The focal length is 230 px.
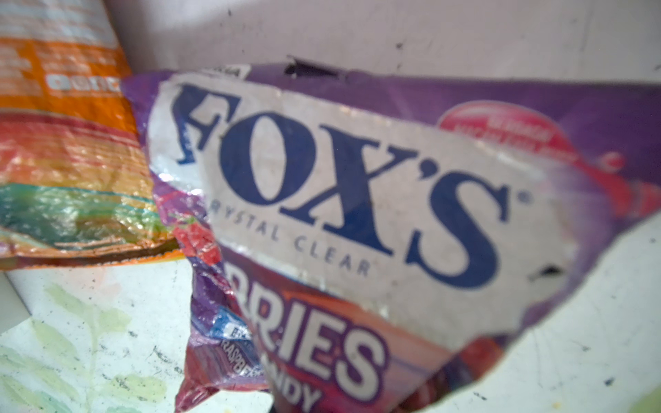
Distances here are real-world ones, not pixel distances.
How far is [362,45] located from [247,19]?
0.131 ft

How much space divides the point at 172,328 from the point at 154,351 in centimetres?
2.9

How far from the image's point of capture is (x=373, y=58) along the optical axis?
79mm

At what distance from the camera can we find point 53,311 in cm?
15.0

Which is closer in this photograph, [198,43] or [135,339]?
[198,43]

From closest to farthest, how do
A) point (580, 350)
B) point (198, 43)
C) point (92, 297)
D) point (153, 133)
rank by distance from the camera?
point (153, 133) < point (198, 43) < point (580, 350) < point (92, 297)

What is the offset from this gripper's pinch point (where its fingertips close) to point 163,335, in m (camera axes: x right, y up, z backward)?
(-0.100, -0.018, -0.051)

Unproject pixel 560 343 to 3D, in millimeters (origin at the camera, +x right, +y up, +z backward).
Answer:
(116, -56, -113)

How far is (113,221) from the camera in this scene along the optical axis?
80mm

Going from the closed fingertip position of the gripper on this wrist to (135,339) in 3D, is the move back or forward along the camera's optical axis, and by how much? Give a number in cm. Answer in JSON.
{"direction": "forward", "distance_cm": 5.6}

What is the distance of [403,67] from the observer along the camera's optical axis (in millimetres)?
79

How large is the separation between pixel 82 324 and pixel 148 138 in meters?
0.168

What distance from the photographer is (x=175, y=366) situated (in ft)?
0.508

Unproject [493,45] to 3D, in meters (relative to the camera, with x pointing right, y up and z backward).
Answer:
(0.055, 0.053, -0.075)

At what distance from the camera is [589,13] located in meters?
0.070

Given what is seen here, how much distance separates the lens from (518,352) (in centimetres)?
11.8

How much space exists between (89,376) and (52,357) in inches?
1.12

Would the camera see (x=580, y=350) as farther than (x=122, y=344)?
No

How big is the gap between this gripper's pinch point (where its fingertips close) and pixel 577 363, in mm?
131

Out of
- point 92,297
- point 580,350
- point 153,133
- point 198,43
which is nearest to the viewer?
point 153,133

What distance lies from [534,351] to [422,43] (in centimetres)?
14.3

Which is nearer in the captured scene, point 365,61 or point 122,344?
point 365,61

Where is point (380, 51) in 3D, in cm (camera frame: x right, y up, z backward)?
(1.9, 5.3, -7.8)

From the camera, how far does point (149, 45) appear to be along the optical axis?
81mm

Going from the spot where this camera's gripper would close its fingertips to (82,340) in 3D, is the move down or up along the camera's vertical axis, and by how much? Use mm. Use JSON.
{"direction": "down", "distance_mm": 26}

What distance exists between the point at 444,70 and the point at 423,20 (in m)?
0.016

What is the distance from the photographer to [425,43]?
0.076m
